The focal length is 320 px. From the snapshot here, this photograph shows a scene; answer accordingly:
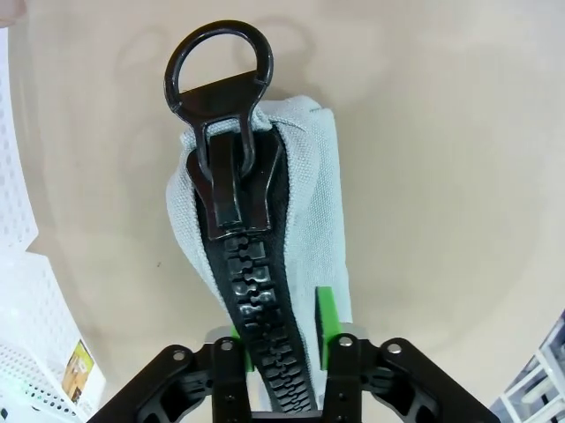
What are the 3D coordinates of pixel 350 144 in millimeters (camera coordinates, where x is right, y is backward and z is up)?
(35, -169, 39)

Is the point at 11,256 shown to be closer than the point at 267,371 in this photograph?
No

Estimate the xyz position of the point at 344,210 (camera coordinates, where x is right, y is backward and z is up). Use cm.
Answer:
(3.5, -18.7, 0.4)

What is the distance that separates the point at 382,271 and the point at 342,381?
13.4 centimetres

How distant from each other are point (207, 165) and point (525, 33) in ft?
0.619

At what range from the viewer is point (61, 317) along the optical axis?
23.7 cm

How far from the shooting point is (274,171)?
100 mm

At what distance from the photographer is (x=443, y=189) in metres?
0.176

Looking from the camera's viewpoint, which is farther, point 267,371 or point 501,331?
point 501,331

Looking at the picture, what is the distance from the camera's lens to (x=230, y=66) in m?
0.152

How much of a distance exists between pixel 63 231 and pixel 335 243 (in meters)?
0.206

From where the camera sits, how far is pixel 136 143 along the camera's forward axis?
0.175 m

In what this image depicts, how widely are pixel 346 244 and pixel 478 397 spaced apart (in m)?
0.294

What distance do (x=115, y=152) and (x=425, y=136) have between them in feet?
0.607

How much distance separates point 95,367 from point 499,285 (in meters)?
0.406

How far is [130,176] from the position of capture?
0.610 ft

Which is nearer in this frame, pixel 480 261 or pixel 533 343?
pixel 480 261

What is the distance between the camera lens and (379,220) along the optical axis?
189mm

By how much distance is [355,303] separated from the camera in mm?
222

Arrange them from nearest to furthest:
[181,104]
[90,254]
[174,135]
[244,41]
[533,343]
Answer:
[181,104], [244,41], [174,135], [90,254], [533,343]

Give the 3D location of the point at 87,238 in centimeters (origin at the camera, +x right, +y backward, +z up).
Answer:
(-15.1, -21.2, -1.6)

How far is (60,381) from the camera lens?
0.694ft

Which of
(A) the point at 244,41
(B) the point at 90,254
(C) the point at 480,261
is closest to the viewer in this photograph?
(A) the point at 244,41
